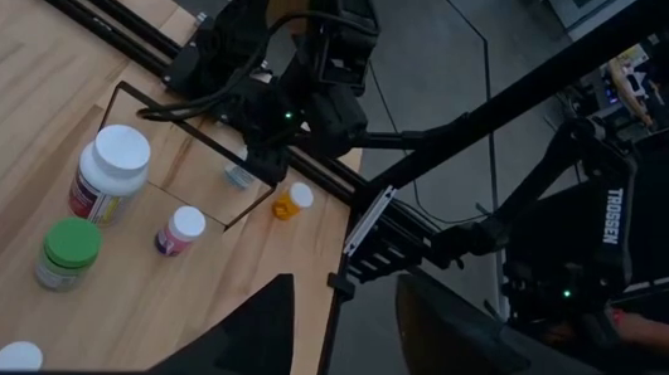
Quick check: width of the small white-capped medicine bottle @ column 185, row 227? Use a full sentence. Width-wise, the small white-capped medicine bottle @ column 185, row 227 comes in at 0.04 m.
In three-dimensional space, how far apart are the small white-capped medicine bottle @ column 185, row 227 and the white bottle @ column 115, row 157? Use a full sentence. As the crow flies, the small white-capped medicine bottle @ column 185, row 227 to the white bottle @ column 115, row 157 is 0.11 m.
